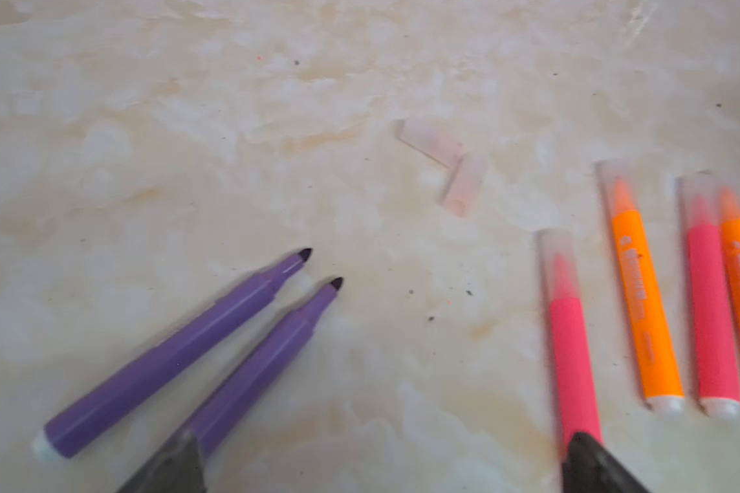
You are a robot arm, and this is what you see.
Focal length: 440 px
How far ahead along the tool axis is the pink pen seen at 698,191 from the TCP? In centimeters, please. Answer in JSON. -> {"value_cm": 17.9}
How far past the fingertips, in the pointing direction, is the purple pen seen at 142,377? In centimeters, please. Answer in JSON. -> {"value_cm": 6.5}
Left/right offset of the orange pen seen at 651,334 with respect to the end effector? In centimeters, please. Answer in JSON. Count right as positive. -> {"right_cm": 13.3}
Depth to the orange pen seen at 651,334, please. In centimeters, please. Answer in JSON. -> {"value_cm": 20.9}
